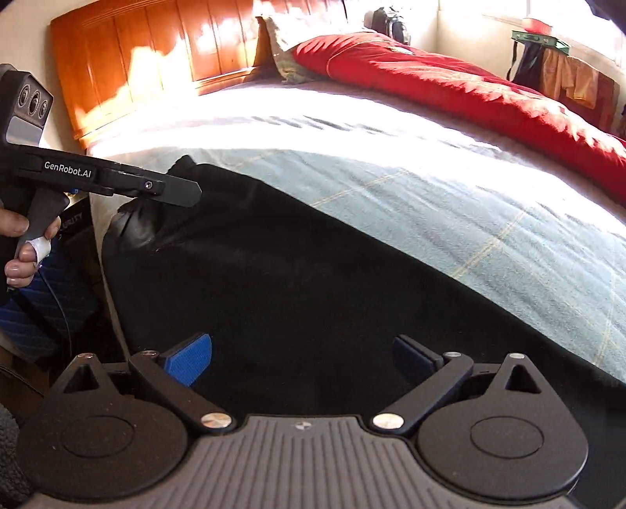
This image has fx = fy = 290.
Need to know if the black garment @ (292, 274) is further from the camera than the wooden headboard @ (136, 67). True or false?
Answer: false
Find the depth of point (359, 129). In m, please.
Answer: I'd estimate 0.497 meters.
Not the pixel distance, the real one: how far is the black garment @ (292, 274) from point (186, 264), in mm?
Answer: That's roughly 102 millimeters.
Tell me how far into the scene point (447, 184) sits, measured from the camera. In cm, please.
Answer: The camera is 34.7 centimeters from point (447, 184).
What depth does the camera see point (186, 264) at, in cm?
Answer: Depth: 25.7 centimeters.
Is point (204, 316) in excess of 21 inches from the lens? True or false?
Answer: false
